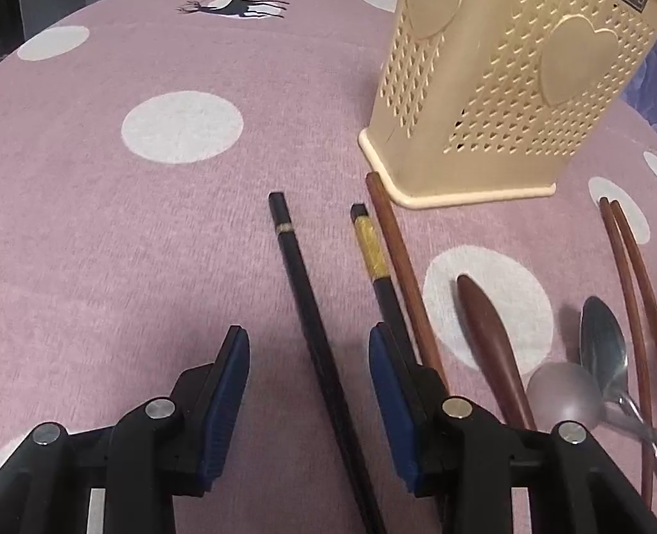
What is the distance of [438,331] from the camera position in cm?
16.0

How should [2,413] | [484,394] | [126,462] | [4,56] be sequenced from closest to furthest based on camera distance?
[126,462] → [2,413] → [484,394] → [4,56]

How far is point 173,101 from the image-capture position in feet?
0.697

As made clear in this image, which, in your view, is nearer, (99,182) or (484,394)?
(484,394)

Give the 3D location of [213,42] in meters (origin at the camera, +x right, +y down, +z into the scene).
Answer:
(-0.089, -0.174, 0.263)

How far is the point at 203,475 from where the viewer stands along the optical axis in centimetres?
6.3

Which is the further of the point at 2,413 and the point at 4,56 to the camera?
the point at 4,56

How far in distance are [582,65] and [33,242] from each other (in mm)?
266

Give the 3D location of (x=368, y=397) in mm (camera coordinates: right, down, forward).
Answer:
(15, 48, 139)

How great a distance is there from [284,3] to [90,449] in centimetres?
41.3

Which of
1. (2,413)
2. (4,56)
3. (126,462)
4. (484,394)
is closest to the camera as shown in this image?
(126,462)

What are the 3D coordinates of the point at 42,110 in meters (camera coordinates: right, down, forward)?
(-0.184, -0.097, 0.190)

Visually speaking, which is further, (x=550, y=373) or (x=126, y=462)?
(x=550, y=373)

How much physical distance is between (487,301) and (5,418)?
19.7 centimetres

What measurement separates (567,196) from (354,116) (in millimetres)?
159

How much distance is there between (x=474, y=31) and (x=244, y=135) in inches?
5.28

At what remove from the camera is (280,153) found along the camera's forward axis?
20.2cm

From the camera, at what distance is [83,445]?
0.065 metres

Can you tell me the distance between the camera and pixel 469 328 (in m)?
0.157

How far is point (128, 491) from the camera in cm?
5.2

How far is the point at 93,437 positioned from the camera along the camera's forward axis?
67 millimetres

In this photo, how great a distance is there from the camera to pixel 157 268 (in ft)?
0.493

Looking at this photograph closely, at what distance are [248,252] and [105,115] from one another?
134mm
